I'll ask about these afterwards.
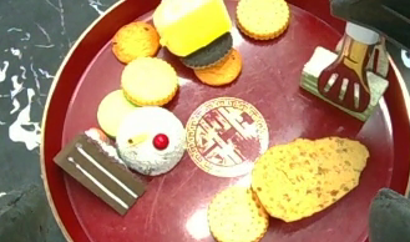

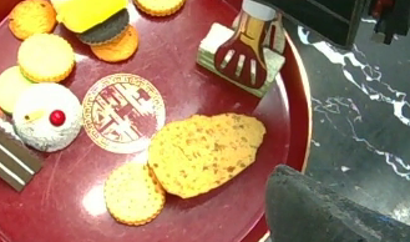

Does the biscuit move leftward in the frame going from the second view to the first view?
No.
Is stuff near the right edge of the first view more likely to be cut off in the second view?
No.
